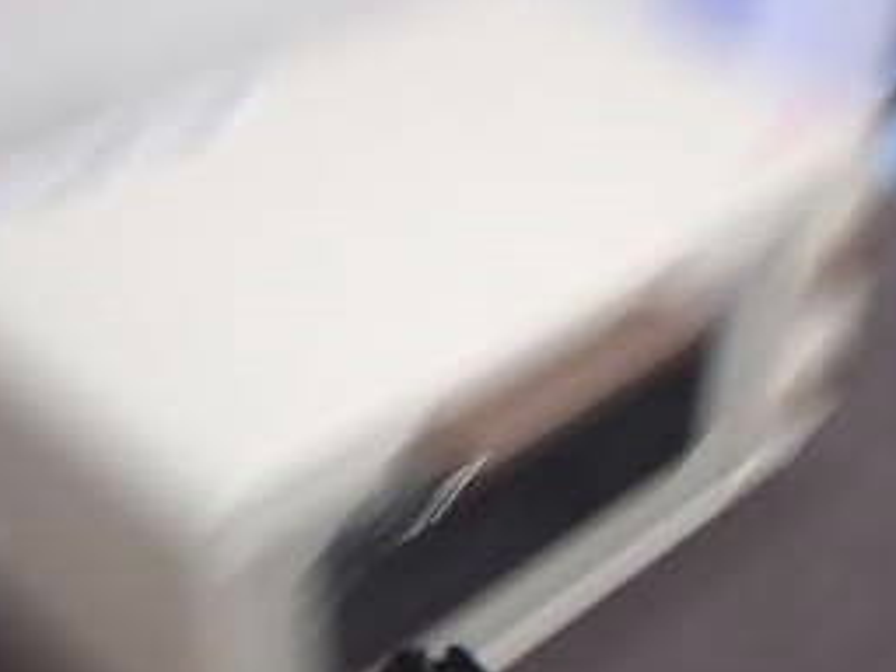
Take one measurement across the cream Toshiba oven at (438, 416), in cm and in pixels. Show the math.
True size ≈ 26.1 cm
Edges: (249, 75), (555, 626)
Size in the image = √((555 − 249)² + (626 − 75)²) = 630 px
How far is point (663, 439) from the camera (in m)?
0.645
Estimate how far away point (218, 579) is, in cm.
49.1
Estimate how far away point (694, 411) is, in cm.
65.1
